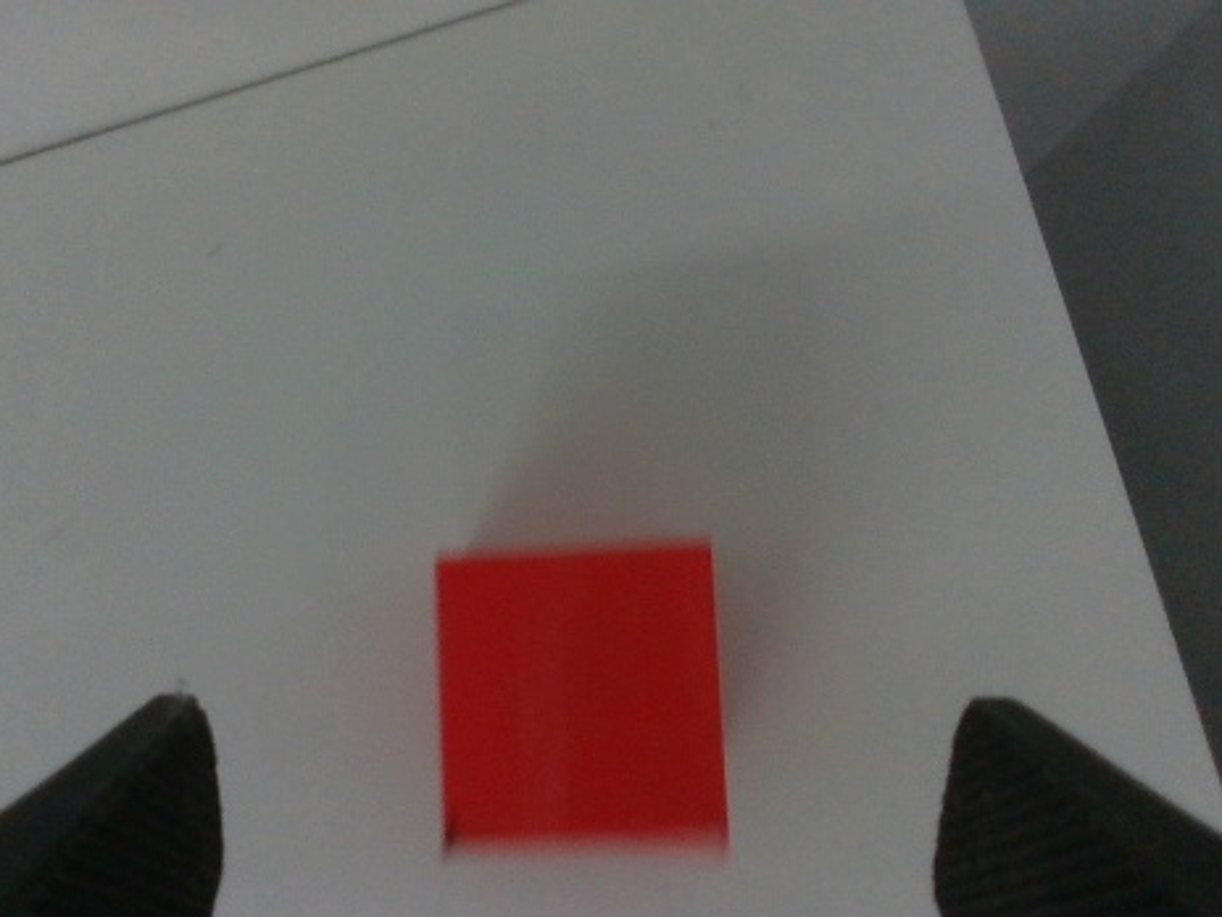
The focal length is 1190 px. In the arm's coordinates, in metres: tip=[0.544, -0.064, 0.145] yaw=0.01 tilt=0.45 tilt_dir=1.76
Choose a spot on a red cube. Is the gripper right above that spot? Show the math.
Red cube: at (578, 628)
Spot straight below the gripper: (594, 694)
Gap right in the image ≈ -0.003 m
Gap up in the image ≈ 0.011 m
Image right, in the arm's axes = (cos(yaw), sin(yaw)) = (cos(0.01), sin(0.01)) = (1.000, 0.010)
Image up, in the arm's axes = (-sin(yaw), cos(yaw)) = (-0.010, 1.000)
Move = gap right × image right + gap up × image up = -0.003 × (1.000, 0.010) + 0.011 × (-0.010, 1.000) = (-0.003, 0.011) m
New position = tip + move = (0.544, -0.064) + (-0.003, 0.011) = (0.541, -0.053) m
Length of the move = √((-0.003)² + 0.011²) = 0.011 m
Lined up (within 0.02 m)? 0.011 < 0.02, so yes
